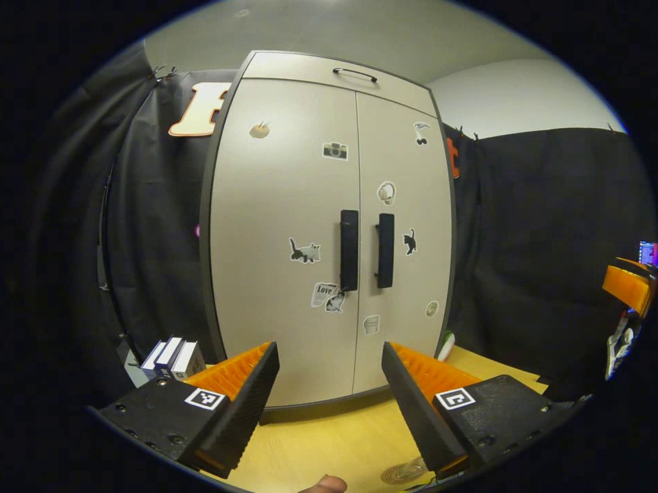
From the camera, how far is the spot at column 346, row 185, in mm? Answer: 338 mm
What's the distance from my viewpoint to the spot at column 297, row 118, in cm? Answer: 31.0 cm
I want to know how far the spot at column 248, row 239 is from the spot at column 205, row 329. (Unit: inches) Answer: 21.8 in
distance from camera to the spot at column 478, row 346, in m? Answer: 0.910 m
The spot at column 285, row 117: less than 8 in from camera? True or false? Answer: false
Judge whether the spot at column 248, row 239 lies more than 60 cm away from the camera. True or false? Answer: false
